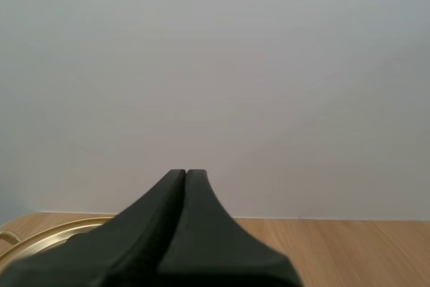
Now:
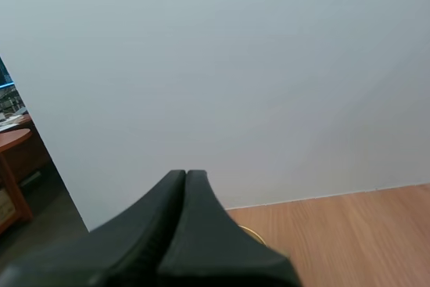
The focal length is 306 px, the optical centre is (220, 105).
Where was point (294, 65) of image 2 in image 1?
[243, 66]
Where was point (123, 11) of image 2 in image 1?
out of view
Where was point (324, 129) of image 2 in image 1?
[259, 142]
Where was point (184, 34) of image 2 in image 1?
[136, 3]
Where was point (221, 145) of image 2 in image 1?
[147, 138]
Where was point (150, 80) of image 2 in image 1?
[85, 46]
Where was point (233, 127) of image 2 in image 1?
[165, 119]
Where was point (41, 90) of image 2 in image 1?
out of view
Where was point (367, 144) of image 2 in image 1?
[298, 167]
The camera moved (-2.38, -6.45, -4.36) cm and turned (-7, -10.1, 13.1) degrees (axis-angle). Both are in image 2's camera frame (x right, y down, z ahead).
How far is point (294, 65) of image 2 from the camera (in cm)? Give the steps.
Match in image 1: (243, 66)
Lens distortion: small
Corrected for the turn = (243, 66) rotated by (7, 10.1, -13.1) degrees = (285, 15)
Parallax in y = 15 - 65 = -50 px
Pixels from centre = 15 - 105 = -90 px
Depth = (focal length * move down - pixels from centre * move ahead) / parallax = (306 * (-6.45) - (-90) * (-4.36)) / (-50) = (-1973.7 - 392.4) / (-50) = -2366.1 / (-50) = 47.3 cm
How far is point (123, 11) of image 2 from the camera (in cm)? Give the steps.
Match in image 1: out of view, so can't triangulate
Estimated depth ~ 47.6 cm
